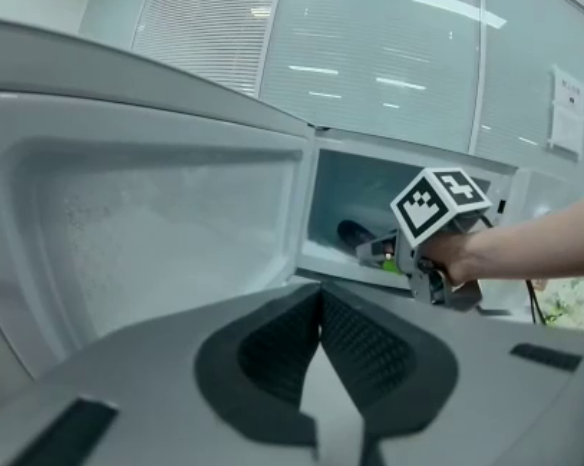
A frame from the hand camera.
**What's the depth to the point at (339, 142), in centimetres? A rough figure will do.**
Its depth is about 29 centimetres.

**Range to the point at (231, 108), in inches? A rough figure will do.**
Looks like 5 inches.

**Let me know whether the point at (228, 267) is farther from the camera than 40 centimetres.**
no

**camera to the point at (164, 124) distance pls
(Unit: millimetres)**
I'd estimate 90 millimetres.

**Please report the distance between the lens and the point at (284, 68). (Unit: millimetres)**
836 millimetres, roughly.

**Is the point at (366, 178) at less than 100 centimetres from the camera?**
yes

